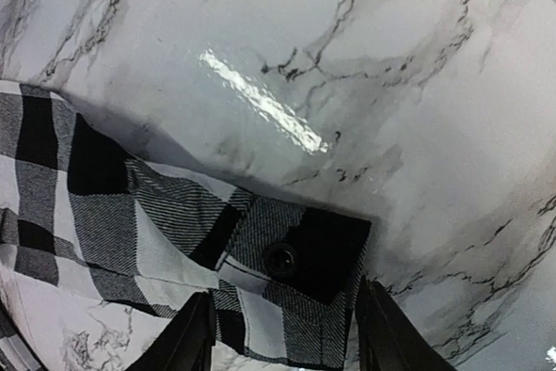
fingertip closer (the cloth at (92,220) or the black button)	black button
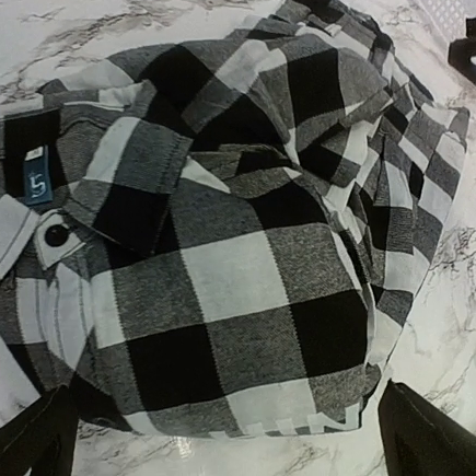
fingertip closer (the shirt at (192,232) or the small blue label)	shirt
